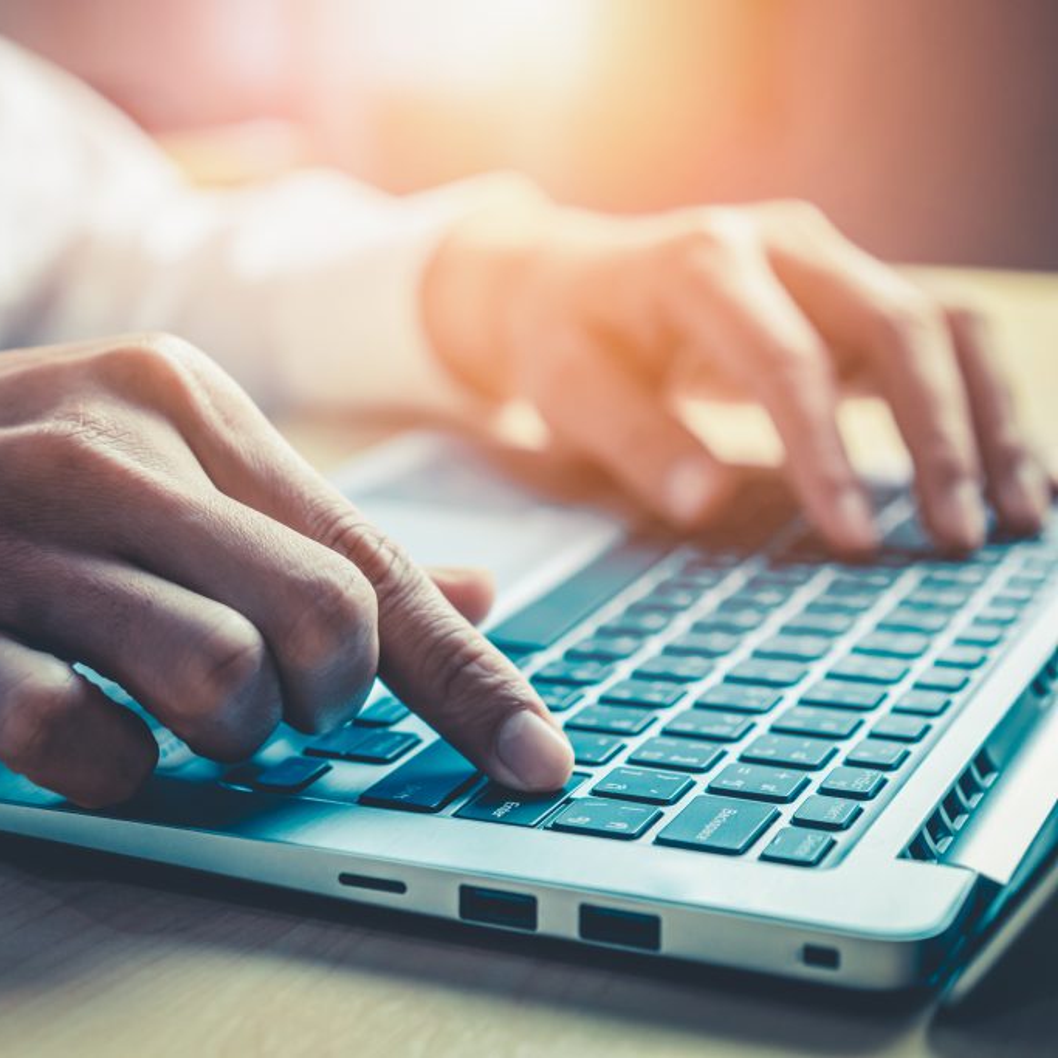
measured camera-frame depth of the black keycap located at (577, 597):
84.7 centimeters.
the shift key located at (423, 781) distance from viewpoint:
65.7 centimeters.
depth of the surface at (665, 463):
98.4 centimeters.
